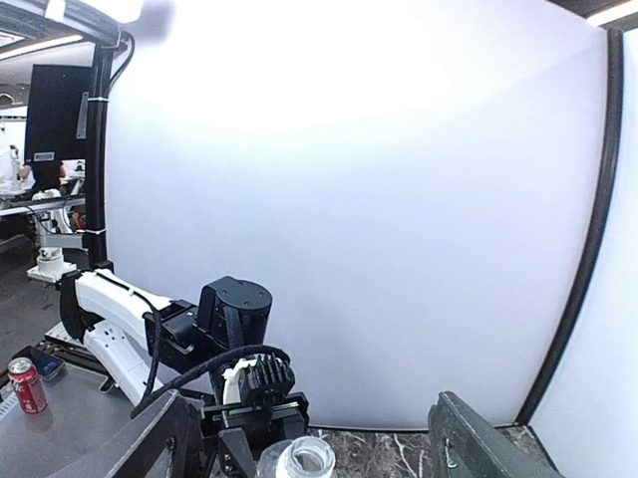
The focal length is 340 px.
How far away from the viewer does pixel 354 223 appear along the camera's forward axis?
572 mm

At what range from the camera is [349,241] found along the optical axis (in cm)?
58.0

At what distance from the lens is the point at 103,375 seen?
665mm

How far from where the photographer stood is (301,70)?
0.51 m

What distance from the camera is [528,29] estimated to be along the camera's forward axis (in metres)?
0.46

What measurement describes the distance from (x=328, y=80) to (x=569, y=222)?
1.808 ft

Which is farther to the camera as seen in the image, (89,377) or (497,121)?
(89,377)

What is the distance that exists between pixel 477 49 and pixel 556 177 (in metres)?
0.29

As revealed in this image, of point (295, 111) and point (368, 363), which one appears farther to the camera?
point (368, 363)

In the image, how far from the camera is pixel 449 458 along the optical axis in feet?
0.26

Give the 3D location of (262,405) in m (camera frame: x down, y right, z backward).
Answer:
(0.139, -0.039, -0.261)

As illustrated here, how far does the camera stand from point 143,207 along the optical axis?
1.887 feet

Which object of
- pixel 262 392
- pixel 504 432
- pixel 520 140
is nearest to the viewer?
pixel 262 392

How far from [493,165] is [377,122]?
22.5 cm

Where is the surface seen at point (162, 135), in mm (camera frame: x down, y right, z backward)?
(-181, -255, -540)

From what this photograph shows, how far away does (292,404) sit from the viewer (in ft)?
0.93

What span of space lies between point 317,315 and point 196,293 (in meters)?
0.23

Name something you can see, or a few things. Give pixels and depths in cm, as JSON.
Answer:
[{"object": "red can", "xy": [28, 384], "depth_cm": 46.2}]
